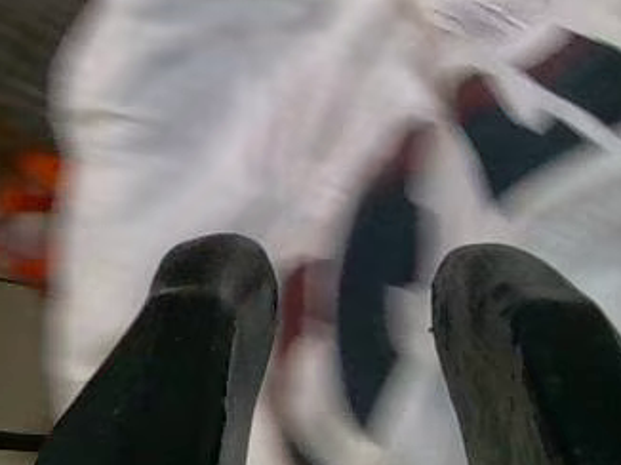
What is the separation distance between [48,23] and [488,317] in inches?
17.58

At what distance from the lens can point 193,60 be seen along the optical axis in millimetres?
283

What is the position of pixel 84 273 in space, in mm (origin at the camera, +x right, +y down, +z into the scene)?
(-80, 14, 271)

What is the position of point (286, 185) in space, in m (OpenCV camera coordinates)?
(-0.008, -0.016, 0.264)

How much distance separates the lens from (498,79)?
24.4cm

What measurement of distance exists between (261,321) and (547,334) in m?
0.04

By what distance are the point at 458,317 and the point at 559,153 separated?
124mm

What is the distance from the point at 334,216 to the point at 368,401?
0.07 metres

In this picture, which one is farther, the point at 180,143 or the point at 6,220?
the point at 6,220

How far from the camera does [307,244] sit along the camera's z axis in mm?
246

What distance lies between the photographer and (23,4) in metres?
0.46

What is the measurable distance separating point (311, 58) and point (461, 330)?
0.21m

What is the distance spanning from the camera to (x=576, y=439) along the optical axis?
65 millimetres

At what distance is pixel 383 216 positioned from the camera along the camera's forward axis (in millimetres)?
226

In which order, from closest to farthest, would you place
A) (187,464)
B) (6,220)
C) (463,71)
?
1. (187,464)
2. (463,71)
3. (6,220)

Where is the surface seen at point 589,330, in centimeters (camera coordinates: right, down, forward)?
(2.7, 0.9, 7.5)

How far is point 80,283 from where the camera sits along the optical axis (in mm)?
271

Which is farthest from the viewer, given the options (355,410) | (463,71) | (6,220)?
(6,220)

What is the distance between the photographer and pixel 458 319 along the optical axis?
100 mm

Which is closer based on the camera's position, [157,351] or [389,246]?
[157,351]

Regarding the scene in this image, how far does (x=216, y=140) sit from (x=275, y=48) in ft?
0.15

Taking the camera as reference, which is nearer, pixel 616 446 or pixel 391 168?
pixel 616 446

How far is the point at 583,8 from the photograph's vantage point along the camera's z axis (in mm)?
232
